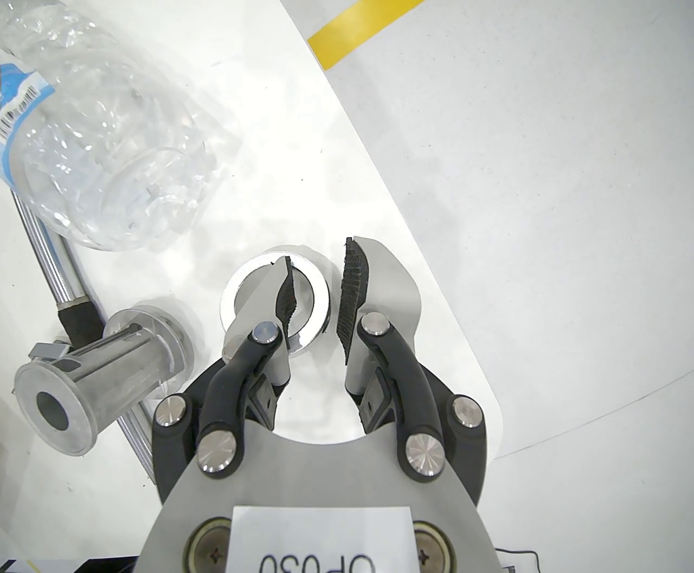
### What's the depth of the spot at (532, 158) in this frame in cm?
59.8

